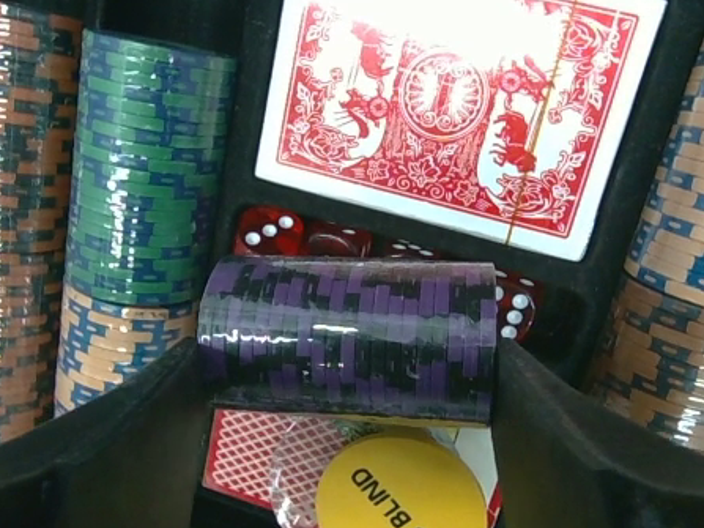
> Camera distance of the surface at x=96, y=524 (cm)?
8.2
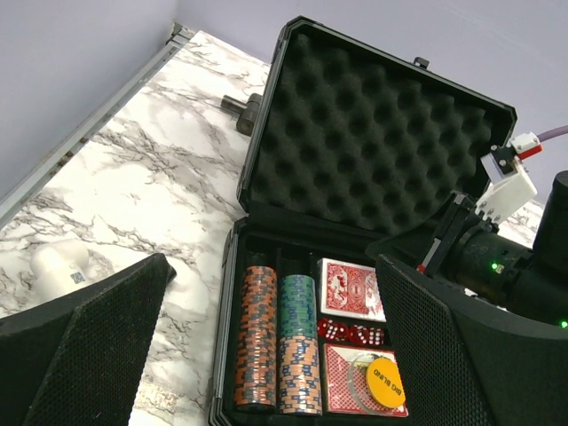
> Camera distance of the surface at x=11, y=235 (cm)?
33.8
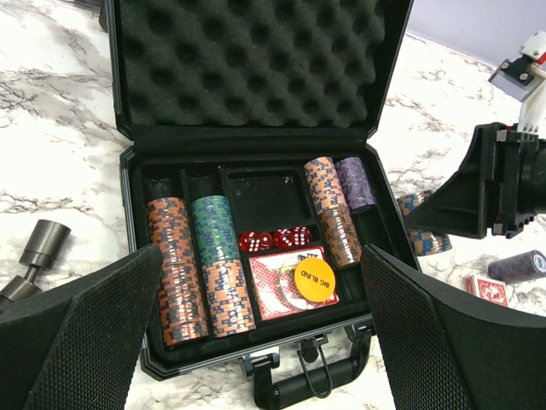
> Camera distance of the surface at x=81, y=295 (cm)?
8.7
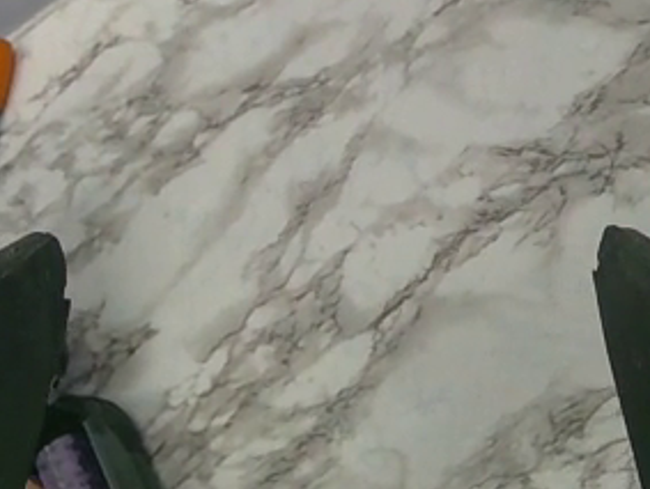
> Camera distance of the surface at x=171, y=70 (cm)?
68.7
